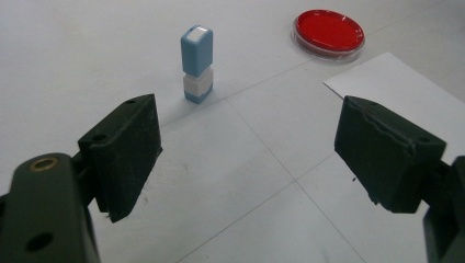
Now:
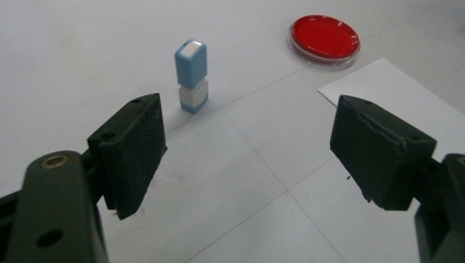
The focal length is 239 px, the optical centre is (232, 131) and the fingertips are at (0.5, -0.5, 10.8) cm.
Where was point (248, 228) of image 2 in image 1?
[256, 218]
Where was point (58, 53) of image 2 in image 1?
[60, 43]
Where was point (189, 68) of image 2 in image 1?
[195, 53]
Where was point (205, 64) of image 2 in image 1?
[211, 51]
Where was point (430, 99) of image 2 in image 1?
[437, 92]
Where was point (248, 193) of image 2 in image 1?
[255, 182]
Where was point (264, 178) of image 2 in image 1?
[271, 167]
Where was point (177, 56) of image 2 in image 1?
[182, 41]
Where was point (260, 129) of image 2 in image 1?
[266, 120]
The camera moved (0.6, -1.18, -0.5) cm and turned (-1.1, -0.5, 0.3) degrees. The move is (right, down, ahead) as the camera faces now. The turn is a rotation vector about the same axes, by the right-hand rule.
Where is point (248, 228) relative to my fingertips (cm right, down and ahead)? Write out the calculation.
Match in image 1: (256, 218)
Lens distortion: small
Corrected for the turn = (256, 218) rotated by (1.1, 0.5, -0.3) degrees = (258, 213)
Shift in y = 213 - 228 = -15 px
Pixels from centre = 213 - 131 = 82 px
Depth = (focal length * move down - pixels from centre * move ahead) / shift = (239 * (-1.18) - 82 * (-0.5)) / (-15) = (-282.02 - (-41)) / (-15) = -241.02 / (-15) = 16.1 cm
Right of the camera = (x - centre x) * depth / focal length = (248 - 232) * 16.1 / 239 = 1.1 cm
Down from the camera = (y - centre y) * depth / focal length = (228 - 131) * 16.1 / 239 = 6.5 cm
Offset = (right, down, depth) - fingertips = (1.1, 6.5, 16.1) - (0.5, -0.5, 10.8) = (0.6, 7.0, 5.3) cm
Is that point where the fingertips would close? no
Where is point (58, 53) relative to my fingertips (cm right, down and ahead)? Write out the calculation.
Match in image 1: (60, 43)
Lens distortion: small
Corrected for the turn = (60, 43) rotated by (1.1, 0.5, -0.3) degrees = (61, 39)
Shift in y = 39 - 53 = -14 px
Pixels from centre = 39 - 131 = -92 px
Depth = (focal length * move down - pixels from centre * move ahead) / shift = (239 * (-1.18) - (-92) * (-0.5)) / (-14) = (-282.02 - 46) / (-14) = -328.02 / (-14) = 23.4 cm
Right of the camera: about -17.3 cm
Down from the camera: about -7.8 cm
Offset = (right, down, depth) - fingertips = (-17.3, -7.8, 23.4) - (0.5, -0.5, 10.8) = (-17.8, -7.3, 12.6) cm
Is that point where the fingertips would close? no
